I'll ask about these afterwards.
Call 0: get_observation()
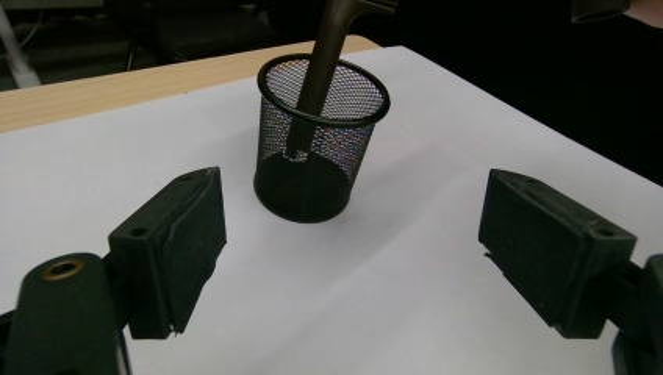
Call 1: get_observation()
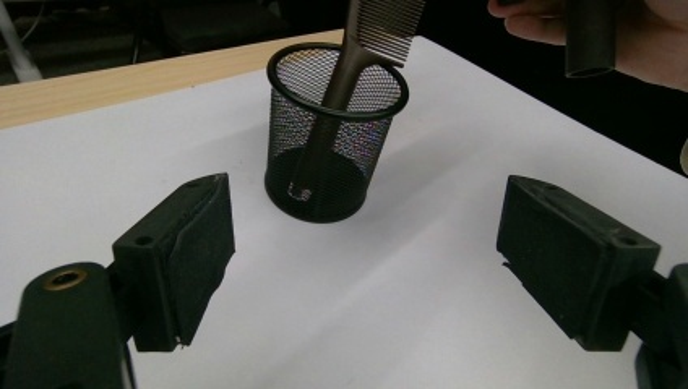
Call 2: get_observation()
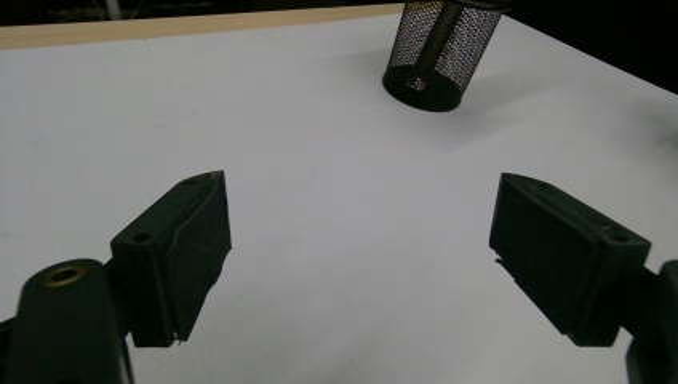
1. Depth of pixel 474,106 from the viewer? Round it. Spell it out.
Thirty-six centimetres
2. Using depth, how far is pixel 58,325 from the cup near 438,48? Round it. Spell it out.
Thirty-one centimetres
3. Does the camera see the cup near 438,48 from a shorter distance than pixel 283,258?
Nope
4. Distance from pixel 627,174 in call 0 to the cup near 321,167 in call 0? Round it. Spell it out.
Forty-three centimetres
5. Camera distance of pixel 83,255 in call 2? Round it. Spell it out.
Seventeen centimetres
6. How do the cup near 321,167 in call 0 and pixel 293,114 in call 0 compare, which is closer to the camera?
Pixel 293,114 in call 0
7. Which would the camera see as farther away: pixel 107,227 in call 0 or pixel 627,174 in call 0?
Pixel 627,174 in call 0
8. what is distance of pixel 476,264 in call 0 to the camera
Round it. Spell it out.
Twenty-eight centimetres
